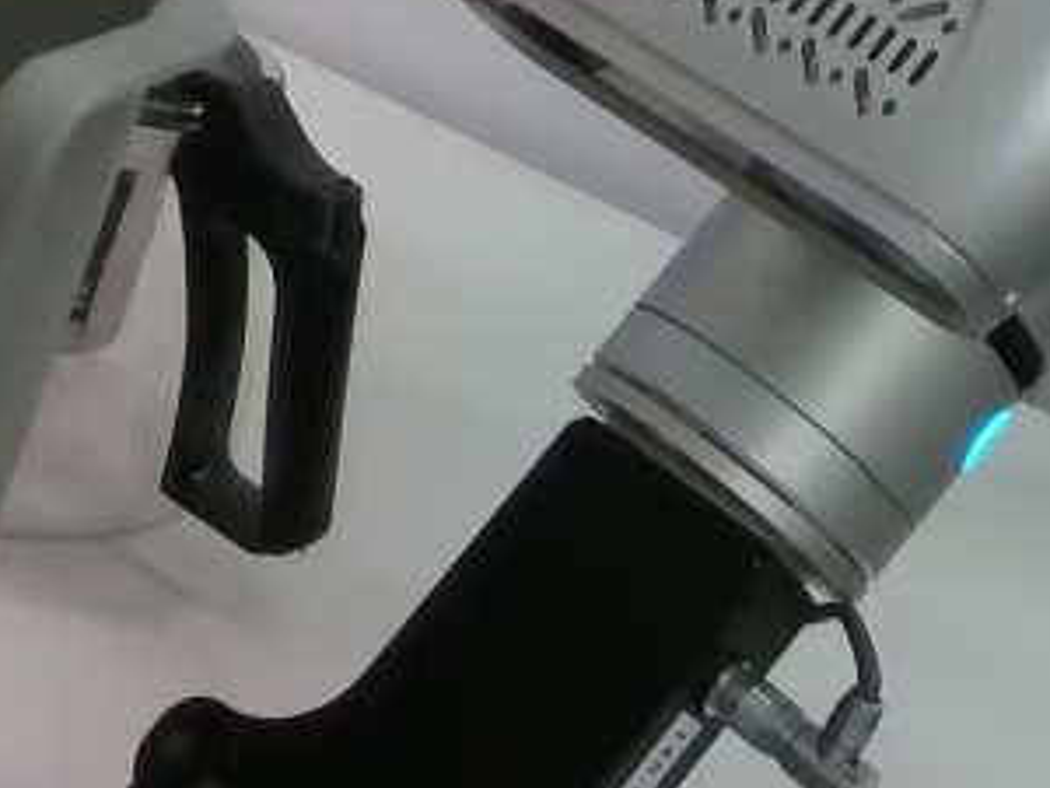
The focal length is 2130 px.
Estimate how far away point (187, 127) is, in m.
0.48
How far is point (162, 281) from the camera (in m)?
0.66
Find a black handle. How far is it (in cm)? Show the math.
Position in the image: (250, 173)
Edges: (260, 551), (265, 71)
Size in the image = √((265 − 260)² + (551 − 71)²) = 480 px
Real size ≈ 11.4 cm
Depth = focal length × real size ÷ size in the image = 2130 × 11.4 ÷ 480 = 50.6 cm
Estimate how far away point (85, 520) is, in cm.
52.8
